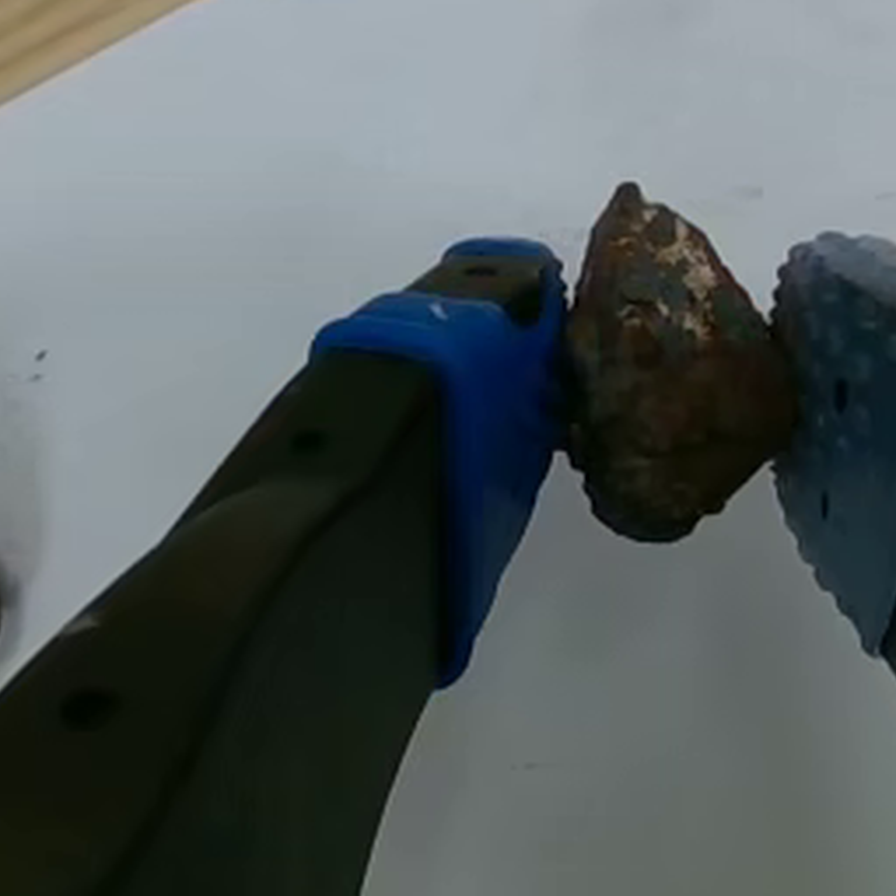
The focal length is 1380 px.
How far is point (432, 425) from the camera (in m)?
0.114
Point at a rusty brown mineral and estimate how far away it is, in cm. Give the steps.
Pixel: (684, 397)
Opposite edges: (572, 365), (782, 357)
Span in pixels = sqrt((782 - 572)^2 + (365 - 357)^2) = 210 px
Actual span ≈ 2.1 cm
Distance = focal length * actual span / span in pixels = 1380 * 2.1 / 210 = 13.8 cm
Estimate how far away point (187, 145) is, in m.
0.135
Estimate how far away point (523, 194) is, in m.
0.138
